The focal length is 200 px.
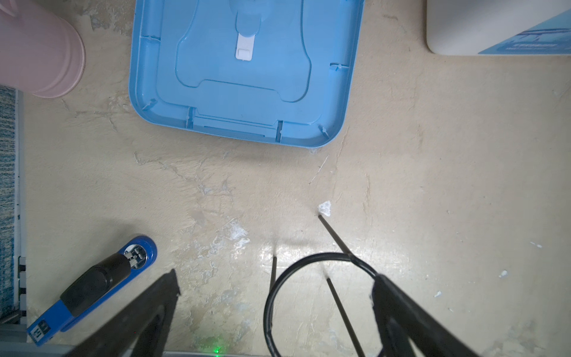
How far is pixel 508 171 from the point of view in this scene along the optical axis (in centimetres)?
23.5

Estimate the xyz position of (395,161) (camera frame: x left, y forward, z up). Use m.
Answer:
(-0.145, 0.238, 0.013)

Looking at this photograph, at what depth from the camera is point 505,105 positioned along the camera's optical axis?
233 millimetres

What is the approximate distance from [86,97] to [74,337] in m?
0.285

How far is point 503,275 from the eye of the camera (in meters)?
0.240

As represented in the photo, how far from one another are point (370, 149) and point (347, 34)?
0.127 metres

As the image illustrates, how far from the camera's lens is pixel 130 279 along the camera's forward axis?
24.2 centimetres

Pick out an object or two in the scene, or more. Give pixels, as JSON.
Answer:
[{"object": "ring tripod", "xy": [323, 254]}]

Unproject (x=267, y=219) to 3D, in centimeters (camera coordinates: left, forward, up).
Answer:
(0.8, 24.3, -5.3)

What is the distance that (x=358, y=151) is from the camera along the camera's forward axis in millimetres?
238

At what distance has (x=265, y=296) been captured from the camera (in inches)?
9.71

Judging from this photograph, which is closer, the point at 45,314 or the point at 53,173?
the point at 45,314

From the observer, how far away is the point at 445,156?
0.775ft

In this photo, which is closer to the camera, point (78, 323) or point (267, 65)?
point (267, 65)

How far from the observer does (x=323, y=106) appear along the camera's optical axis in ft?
0.759

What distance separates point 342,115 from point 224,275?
227mm

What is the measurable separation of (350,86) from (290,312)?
26.0 centimetres
